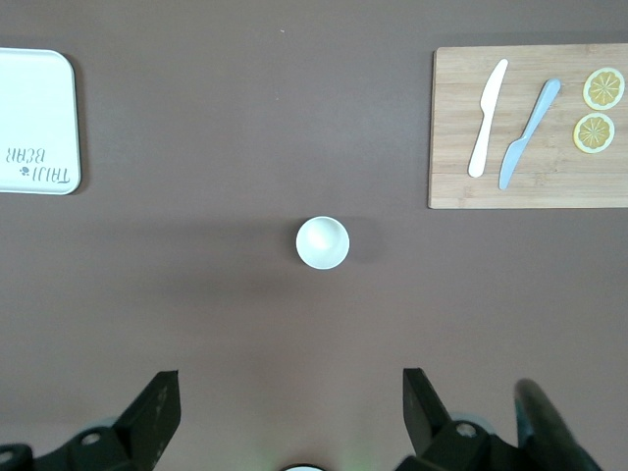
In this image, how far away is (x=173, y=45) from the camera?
576 millimetres

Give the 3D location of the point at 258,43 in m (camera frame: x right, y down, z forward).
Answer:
(-0.087, -0.294, 0.573)

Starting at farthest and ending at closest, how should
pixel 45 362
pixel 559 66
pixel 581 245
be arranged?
1. pixel 45 362
2. pixel 581 245
3. pixel 559 66

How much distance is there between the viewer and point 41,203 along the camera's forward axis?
2.052ft

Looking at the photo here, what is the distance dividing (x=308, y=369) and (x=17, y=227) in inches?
21.70

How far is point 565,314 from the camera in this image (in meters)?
0.633

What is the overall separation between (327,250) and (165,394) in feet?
1.589

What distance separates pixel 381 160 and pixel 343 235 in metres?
0.135

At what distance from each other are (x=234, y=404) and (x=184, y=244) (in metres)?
0.302

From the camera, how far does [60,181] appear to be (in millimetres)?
613

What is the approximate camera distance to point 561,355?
2.120 feet

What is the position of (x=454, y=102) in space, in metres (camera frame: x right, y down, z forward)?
(0.209, -0.203, 0.569)

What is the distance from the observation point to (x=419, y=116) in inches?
23.01

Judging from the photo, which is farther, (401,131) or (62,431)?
(62,431)

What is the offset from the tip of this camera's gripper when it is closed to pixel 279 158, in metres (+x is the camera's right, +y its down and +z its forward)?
(-0.048, -0.184, 0.439)

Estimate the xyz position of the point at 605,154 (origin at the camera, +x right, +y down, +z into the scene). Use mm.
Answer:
(442, -126, 574)

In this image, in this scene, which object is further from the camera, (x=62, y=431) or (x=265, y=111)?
(x=62, y=431)

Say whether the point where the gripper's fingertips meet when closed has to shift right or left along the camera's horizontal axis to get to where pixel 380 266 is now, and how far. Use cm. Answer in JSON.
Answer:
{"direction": "right", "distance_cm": 11.7}

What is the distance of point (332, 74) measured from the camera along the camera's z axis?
578 millimetres

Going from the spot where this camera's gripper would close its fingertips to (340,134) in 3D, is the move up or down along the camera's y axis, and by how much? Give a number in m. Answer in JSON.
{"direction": "up", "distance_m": 0.219}

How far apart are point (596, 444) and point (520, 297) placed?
0.317 meters

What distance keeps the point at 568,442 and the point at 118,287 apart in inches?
26.97

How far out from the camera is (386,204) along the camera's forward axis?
610 mm

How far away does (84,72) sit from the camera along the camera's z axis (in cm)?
58.6

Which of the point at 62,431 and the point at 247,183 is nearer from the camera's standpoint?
the point at 247,183

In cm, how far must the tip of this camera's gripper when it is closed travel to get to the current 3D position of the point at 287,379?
54.2

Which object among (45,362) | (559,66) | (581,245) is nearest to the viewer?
(559,66)
